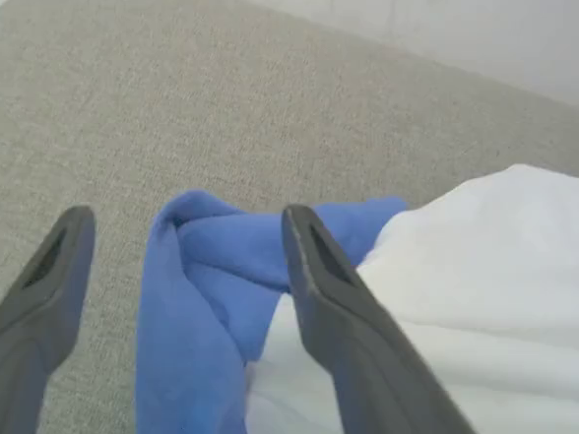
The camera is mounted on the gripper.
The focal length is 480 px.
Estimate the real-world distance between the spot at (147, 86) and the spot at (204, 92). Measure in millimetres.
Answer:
33 mm.
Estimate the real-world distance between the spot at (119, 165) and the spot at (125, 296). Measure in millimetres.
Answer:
68 mm.
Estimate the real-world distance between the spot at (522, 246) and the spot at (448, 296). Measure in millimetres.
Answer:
38 mm.
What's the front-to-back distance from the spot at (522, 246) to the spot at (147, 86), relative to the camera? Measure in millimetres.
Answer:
71 mm.
